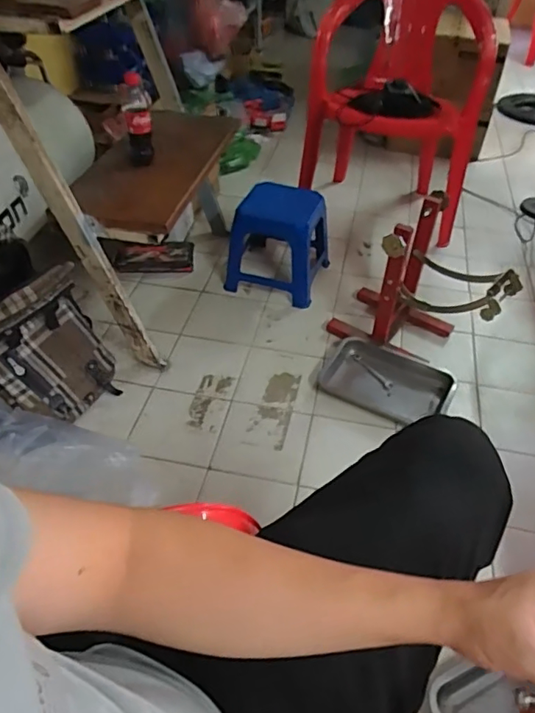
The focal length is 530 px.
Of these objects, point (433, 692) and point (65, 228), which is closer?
point (433, 692)

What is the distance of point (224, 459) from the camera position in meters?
1.159

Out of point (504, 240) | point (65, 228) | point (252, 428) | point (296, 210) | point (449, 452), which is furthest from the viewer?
point (504, 240)

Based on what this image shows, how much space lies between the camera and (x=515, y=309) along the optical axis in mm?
1486

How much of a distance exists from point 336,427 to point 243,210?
61.7 centimetres

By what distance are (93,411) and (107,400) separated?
0.042 meters

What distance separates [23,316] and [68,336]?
0.194m

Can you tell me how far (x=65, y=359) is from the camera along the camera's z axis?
116.6 centimetres

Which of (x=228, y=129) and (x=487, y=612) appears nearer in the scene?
(x=487, y=612)

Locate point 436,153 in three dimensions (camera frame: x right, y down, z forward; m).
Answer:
(0.585, -0.702, 1.829)

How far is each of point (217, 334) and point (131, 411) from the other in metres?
0.321

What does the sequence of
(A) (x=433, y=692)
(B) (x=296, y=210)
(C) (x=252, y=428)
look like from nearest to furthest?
(A) (x=433, y=692) < (C) (x=252, y=428) < (B) (x=296, y=210)

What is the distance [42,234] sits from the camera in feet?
4.812

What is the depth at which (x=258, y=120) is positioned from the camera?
2.221 meters

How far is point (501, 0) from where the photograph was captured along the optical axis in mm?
1979

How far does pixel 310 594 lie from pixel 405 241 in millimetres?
927

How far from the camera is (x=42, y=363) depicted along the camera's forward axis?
1128mm

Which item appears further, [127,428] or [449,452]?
[127,428]

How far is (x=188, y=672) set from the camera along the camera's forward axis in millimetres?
362

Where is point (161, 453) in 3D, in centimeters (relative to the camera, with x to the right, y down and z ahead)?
(-22.6, 20.8, 115.0)

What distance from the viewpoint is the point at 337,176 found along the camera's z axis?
195.9 centimetres

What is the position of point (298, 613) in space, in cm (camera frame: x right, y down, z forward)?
(2.1, 17.3, 35.7)

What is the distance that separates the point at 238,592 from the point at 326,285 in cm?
127.8
